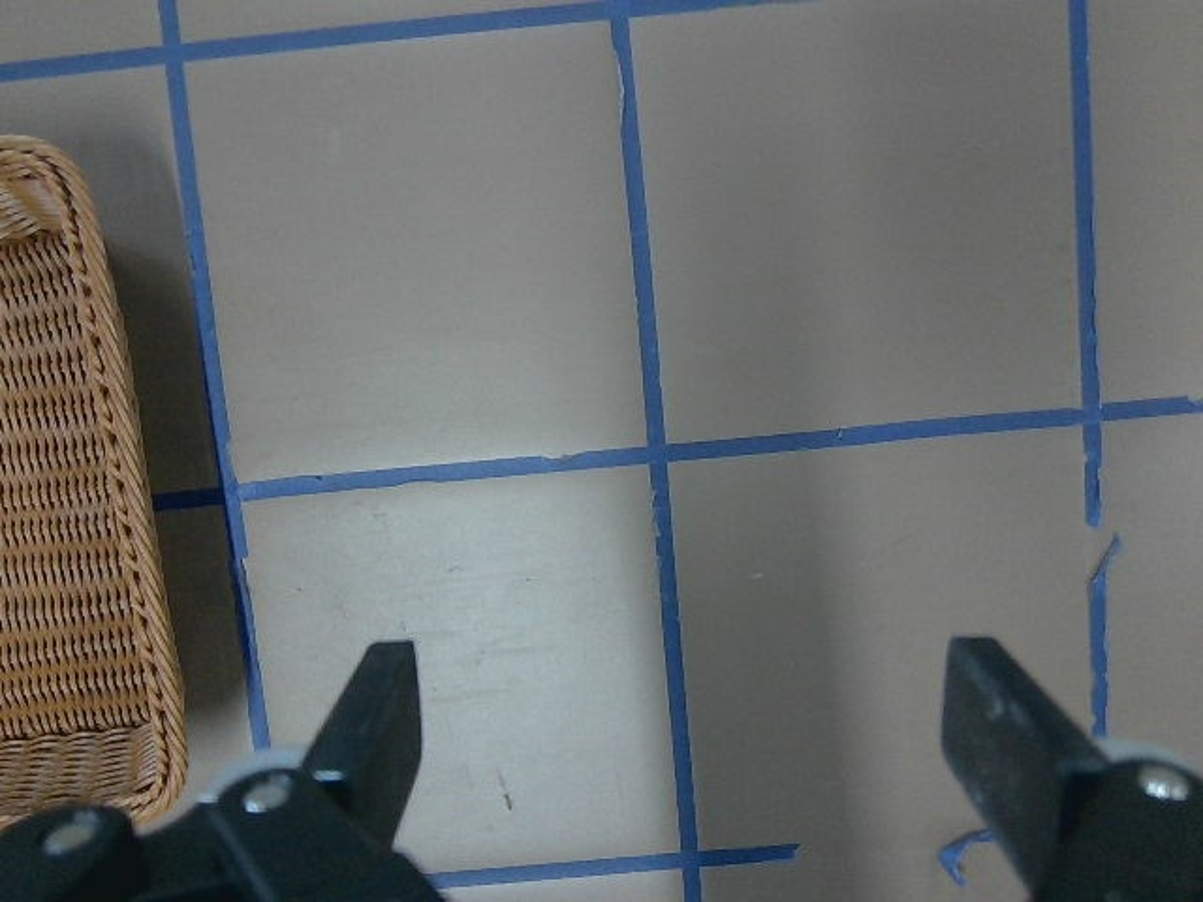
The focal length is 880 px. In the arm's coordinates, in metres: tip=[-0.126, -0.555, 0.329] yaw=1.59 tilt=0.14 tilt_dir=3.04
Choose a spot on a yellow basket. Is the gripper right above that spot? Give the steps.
Yellow basket: at (89, 668)
Where the gripper would land: (642, 476)
Gap right in the image: about -0.300 m
Gap up in the image: about -0.096 m
Image right, in the arm's axes = (cos(yaw), sin(yaw)) = (cos(1.59), sin(1.59)) = (-0.019, 1.000)
Image up, in the arm's axes = (-sin(yaw), cos(yaw)) = (-1.000, -0.019)
Move = gap right * image right + gap up * image up = -0.300 * (-0.019, 1.000) + (-0.096) * (-1.000, -0.019) = (0.102, -0.298) m
Target = tip + move = (-0.126, -0.555) + (0.102, -0.298) = (-0.024, -0.853) m
Length of the move = sqrt(0.102^2 + (-0.298)^2) = 0.315 m
Lined up (within 0.02 m)? 0.315 >= 0.02, so no
